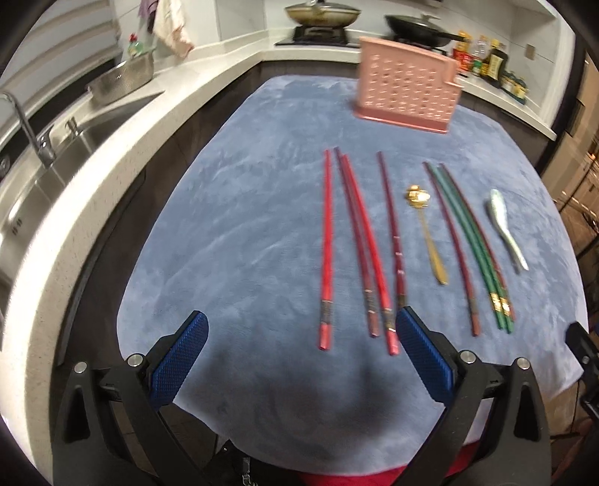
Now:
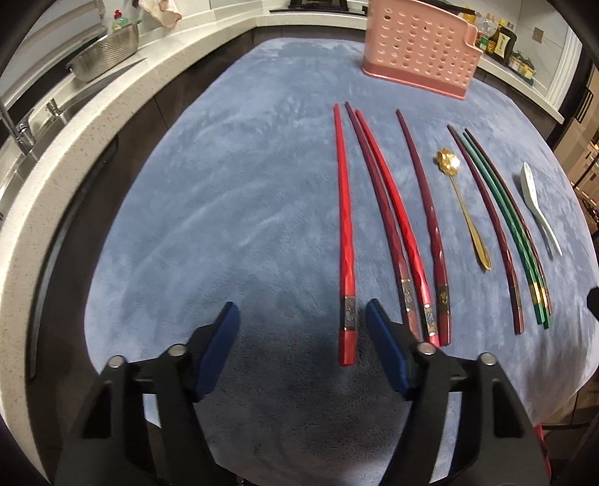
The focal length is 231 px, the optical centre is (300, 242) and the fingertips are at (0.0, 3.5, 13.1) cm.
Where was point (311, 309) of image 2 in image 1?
[300, 309]
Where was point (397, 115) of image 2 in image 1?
[378, 156]
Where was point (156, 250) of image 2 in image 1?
[185, 265]
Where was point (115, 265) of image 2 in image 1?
[149, 276]
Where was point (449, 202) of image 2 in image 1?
[414, 231]
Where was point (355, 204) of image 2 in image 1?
[335, 235]
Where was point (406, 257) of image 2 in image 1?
[371, 273]
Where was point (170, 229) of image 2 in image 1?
[196, 250]
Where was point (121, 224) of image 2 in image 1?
[154, 244]
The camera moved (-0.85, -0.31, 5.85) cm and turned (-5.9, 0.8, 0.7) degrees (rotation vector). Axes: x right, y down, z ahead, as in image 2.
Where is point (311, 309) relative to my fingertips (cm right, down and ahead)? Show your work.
Same point in image 1: (300, 309)
Lens distortion: small
Corrected for the turn = (300, 309) rotated by (5.9, -0.8, -0.7) degrees = (297, 284)
Parallax in y = 284 − 309 = -25 px
Pixels from centre = 284 − 242 = 42 px
Depth = (focal length × move down − pixels from centre × move ahead) / parallax = (231 × (-0.31) − 42 × 5.85) / (-25) = (-71.61 − 245.7) / (-25) = -317.31 / (-25) = 12.7 cm
Right of the camera = (x − centre x) × depth / focal length = (311 − 300) × 12.7 / 231 = 0.6 cm
Down from the camera = (y − centre y) × depth / focal length = (309 − 242) × 12.7 / 231 = 3.7 cm
From the fingertips = (right, down, depth) − fingertips = (0.6, 3.7, 12.7) − (0.0, 3.5, 13.1) = (0.6, 0.2, -0.4) cm
Between the fingers? yes
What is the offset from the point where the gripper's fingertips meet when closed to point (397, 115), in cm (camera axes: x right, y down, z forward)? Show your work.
Same point in image 1: (378, 156)
Lens distortion: too large to triangulate
Estimated depth ≈ 21.3 cm
Right of the camera ≈ 10.9 cm
Down from the camera ≈ -14.2 cm
From the fingertips = (right, down, depth) − fingertips = (10.9, -14.2, 21.3) − (0.0, 3.5, 13.1) = (10.9, -17.7, 8.2) cm
Between the fingers? no
